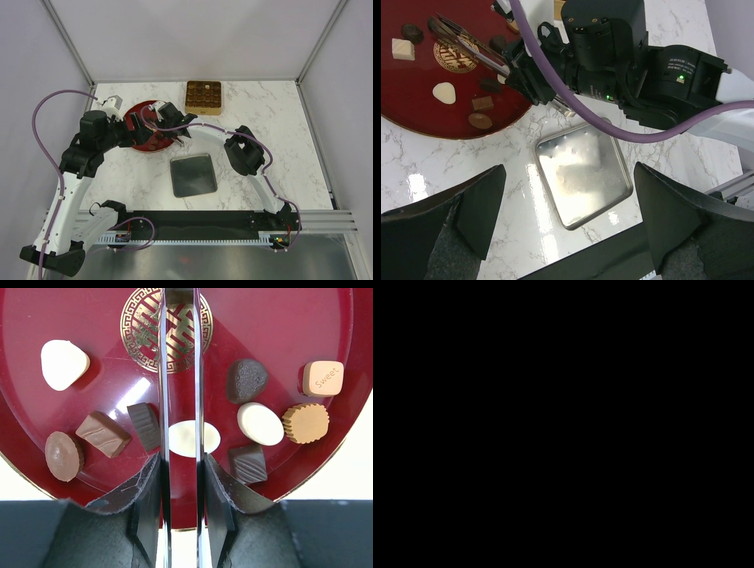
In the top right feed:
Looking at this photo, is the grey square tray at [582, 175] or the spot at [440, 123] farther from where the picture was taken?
the grey square tray at [582, 175]
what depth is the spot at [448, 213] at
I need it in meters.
around 0.083 meters
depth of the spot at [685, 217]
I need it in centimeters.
around 8.2 centimeters
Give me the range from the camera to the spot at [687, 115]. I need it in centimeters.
around 22.1 centimeters
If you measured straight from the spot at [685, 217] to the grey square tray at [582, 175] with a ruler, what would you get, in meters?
around 0.390 meters
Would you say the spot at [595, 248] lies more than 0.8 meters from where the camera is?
no
